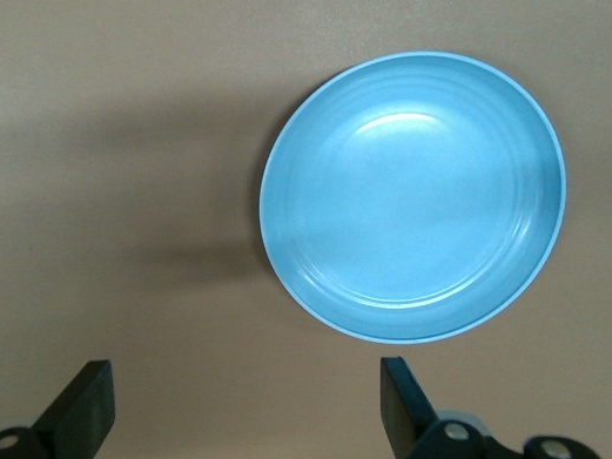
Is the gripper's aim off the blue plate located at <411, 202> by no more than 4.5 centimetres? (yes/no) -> No
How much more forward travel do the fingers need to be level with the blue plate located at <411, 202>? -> 15.2 centimetres ahead.
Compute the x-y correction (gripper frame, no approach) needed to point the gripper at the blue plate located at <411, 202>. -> The gripper should go 10.4 centimetres right and 4.0 centimetres up.
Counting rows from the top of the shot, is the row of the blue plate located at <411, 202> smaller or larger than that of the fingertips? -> The row number is smaller for the blue plate located at <411, 202>.
